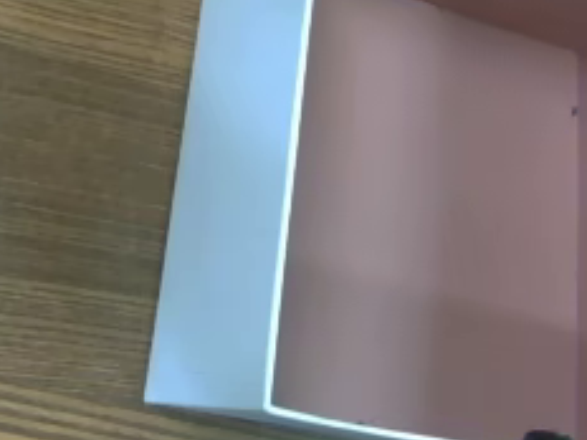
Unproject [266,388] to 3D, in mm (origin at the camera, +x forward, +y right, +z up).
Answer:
(209, -7, -42)

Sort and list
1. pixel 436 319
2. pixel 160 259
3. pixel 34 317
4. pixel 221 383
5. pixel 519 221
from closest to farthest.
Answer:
pixel 221 383 < pixel 34 317 < pixel 160 259 < pixel 436 319 < pixel 519 221

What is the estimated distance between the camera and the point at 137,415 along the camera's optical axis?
0.922 feet

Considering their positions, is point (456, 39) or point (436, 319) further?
point (456, 39)

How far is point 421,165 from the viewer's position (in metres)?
0.357

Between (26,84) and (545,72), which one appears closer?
(26,84)

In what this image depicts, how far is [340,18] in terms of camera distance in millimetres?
353

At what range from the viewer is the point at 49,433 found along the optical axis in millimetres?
265

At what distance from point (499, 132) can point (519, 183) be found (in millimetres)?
23

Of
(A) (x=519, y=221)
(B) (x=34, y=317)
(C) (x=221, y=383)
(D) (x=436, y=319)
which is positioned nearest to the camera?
(C) (x=221, y=383)

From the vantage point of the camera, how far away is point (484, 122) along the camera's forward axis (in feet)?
1.240

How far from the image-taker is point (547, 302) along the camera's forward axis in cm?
37.6

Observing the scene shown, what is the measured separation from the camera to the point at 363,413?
323 mm

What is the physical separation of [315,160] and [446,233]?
0.213 ft

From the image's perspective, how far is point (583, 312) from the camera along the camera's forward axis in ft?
1.252

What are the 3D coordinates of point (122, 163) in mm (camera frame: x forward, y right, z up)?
(295, -62, 21)

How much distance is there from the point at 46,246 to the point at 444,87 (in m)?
0.188

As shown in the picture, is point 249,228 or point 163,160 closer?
point 249,228

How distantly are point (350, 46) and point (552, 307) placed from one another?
13.9cm

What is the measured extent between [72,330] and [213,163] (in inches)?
2.95

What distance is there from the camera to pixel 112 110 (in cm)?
29.6

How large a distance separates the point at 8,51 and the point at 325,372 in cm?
16.7

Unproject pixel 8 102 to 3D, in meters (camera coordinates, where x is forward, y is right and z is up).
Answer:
(0.278, -0.100, 0.042)
